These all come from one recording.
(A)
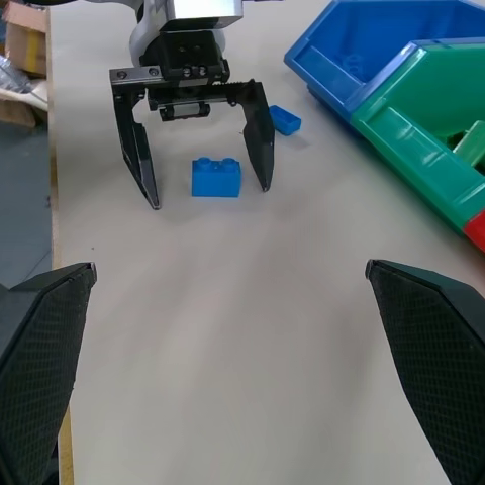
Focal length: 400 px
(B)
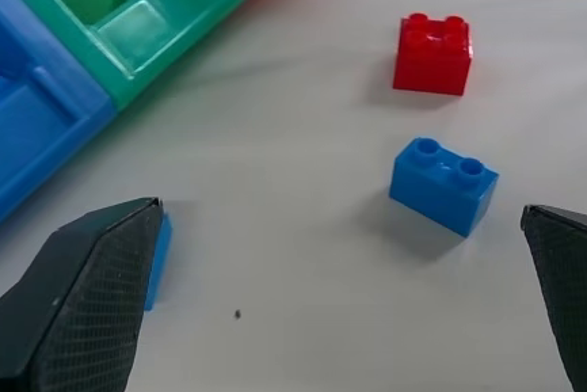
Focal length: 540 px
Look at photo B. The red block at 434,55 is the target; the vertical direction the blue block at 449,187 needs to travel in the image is up.
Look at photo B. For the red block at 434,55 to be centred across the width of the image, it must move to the left.
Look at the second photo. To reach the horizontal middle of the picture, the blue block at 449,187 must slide left.
